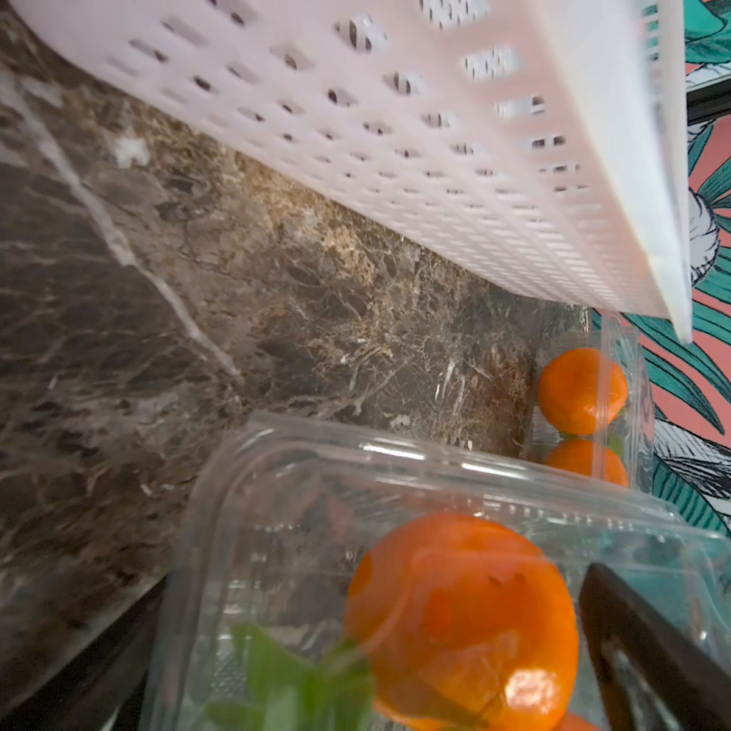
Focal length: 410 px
**Question:** Which word, right or left, makes 'the orange at [567, 394] is not to the ___ of the gripper' true from the camera's view?
**Answer:** left

**Question:** Where should a robot be, right or left of the white perforated basket at [490, 123], to pull it away from the side edge of the picture it's nearest?
**Answer:** left

